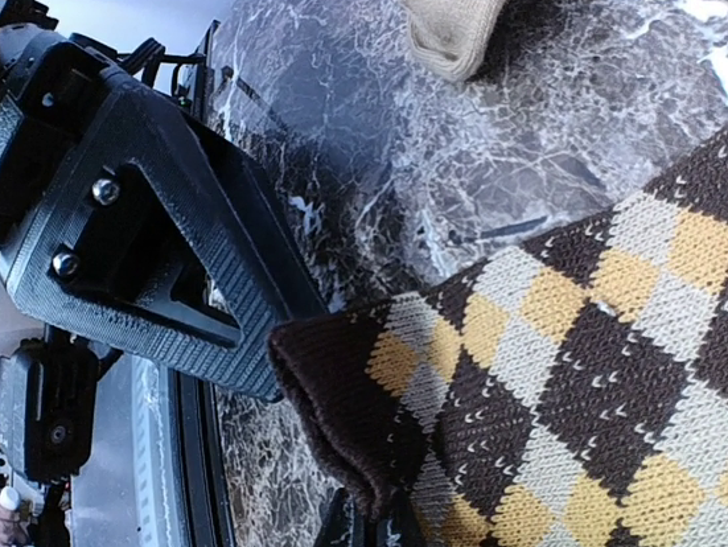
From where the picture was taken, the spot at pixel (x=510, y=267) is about 8.6 cm away.
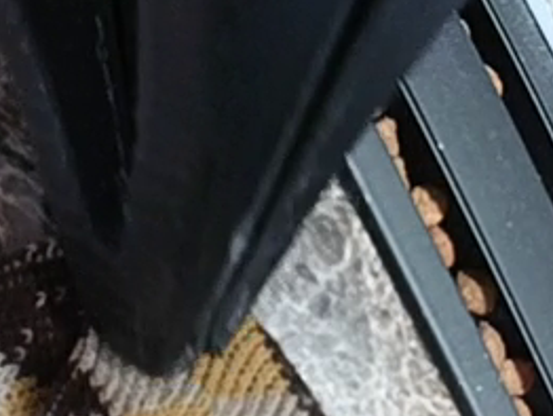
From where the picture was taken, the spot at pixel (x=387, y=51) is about 6.4 cm away.
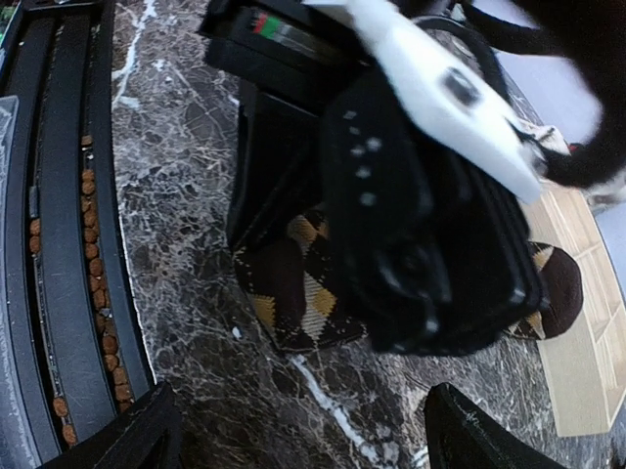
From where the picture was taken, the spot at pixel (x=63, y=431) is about 9.8 cm away.
